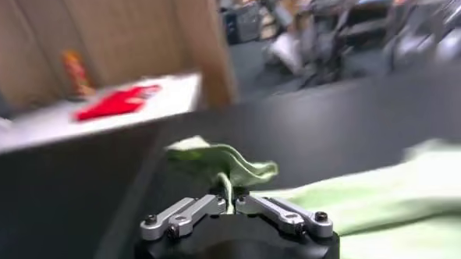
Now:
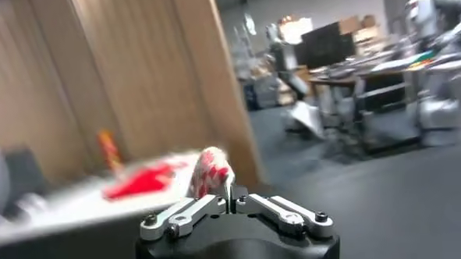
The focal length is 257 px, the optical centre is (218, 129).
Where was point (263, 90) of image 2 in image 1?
[245, 21]
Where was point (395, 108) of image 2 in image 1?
[374, 46]
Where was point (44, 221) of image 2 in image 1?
[10, 139]
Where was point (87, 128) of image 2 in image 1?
[51, 49]
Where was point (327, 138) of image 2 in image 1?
[305, 74]
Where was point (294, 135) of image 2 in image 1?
[273, 69]
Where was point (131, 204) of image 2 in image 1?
[102, 123]
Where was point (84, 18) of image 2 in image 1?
out of view
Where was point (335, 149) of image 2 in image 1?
[311, 83]
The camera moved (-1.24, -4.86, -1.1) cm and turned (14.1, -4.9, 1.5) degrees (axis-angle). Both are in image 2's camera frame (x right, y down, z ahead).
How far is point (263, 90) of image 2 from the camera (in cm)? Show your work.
Same point in image 1: (245, 21)
Lens distortion: small
Corrected for the turn = (245, 21) rotated by (-14.1, 4.9, -1.5) degrees = (263, 88)
Parallax in y = 88 - 90 = -2 px, too small to triangulate
Estimated depth ≈ 624.0 cm
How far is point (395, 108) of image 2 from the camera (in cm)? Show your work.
Same point in image 1: (374, 46)
Lens distortion: small
Corrected for the turn = (374, 46) rotated by (-14.1, 4.9, -1.5) degrees = (395, 105)
Parallax in y = 105 - 108 = -3 px, too small to triangulate
Estimated depth ≈ 345.9 cm
